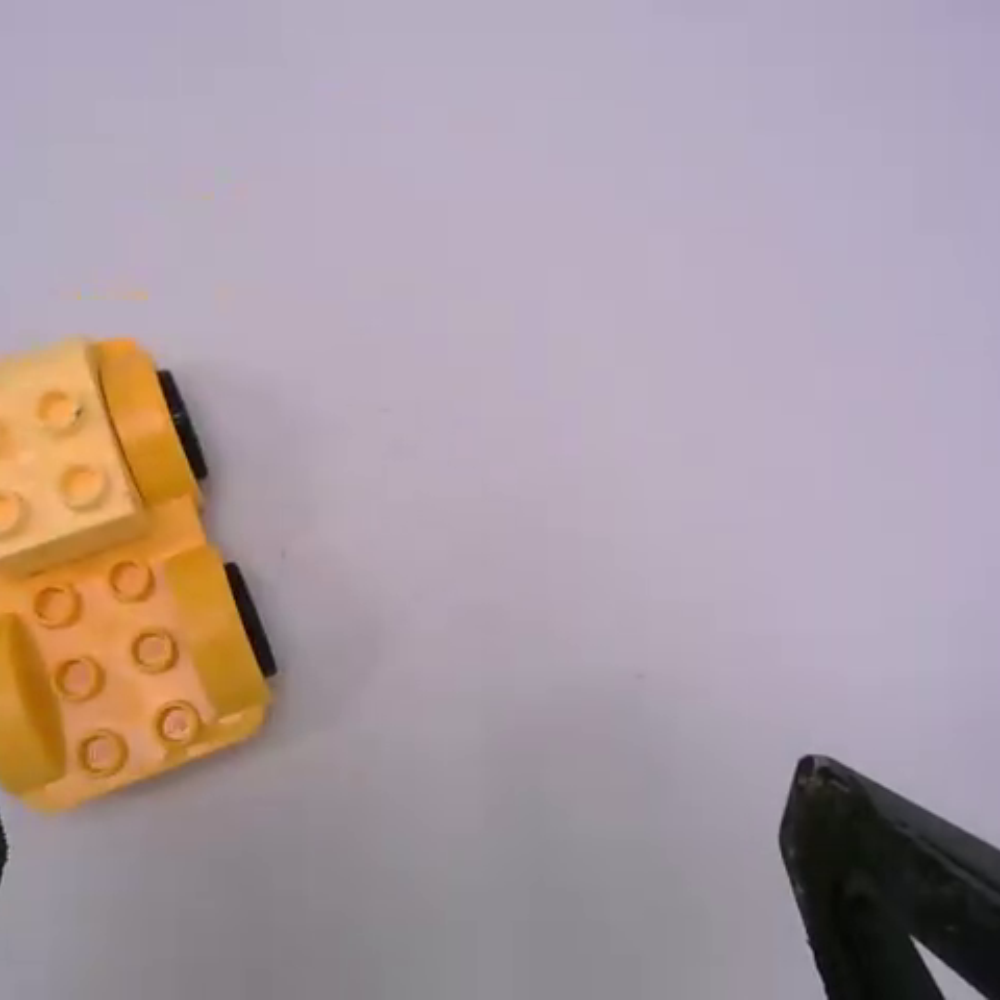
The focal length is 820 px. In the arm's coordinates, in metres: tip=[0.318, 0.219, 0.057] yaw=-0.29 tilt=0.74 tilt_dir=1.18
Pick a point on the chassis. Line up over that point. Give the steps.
Chassis: pixel (115, 669)
Where the gripper would land: (353, 778)
Offset right in the picture: about -0.051 m
Offset up in the picture: about 0.022 m
Picture right, in the arm's axes = (cos(yaw), sin(yaw)) = (cos(-0.29), sin(-0.29)) = (0.958, -0.286)
Picture up, in the arm's axes = (-sin(yaw), cos(yaw)) = (0.286, 0.958)
Move = offset right * picture right + offset up * picture up = -0.051 * (0.958, -0.286) + 0.022 * (0.286, 0.958) = (-0.043, 0.036) m
Target = tip + move = (0.318, 0.219) + (-0.043, 0.036) = (0.275, 0.255) m
Length of the move = sqrt((-0.043)^2 + 0.036^2) = 0.056 m
Already lined up (within 0.02 m)? 0.056 >= 0.02, so no
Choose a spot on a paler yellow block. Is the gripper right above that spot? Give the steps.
Paler yellow block: pixel (40, 453)
Where the gripper would land: (353, 778)
Offset right in the picture: about -0.063 m
Offset up in the picture: about 0.061 m
Picture right, in the arm's axes = (cos(yaw), sin(yaw)) = (cos(-0.29), sin(-0.29)) = (0.958, -0.286)
Picture up, in the arm's axes = (-sin(yaw), cos(yaw)) = (0.286, 0.958)
Move = offset right * picture right + offset up * picture up = -0.063 * (0.958, -0.286) + 0.061 * (0.286, 0.958) = (-0.043, 0.076) m
Target = tip + move = (0.318, 0.219) + (-0.043, 0.076) = (0.275, 0.295) m
Length of the move = sqrt((-0.043)^2 + 0.076^2) = 0.087 m
Lined up (within 0.02 m)? 0.087 >= 0.02, so no
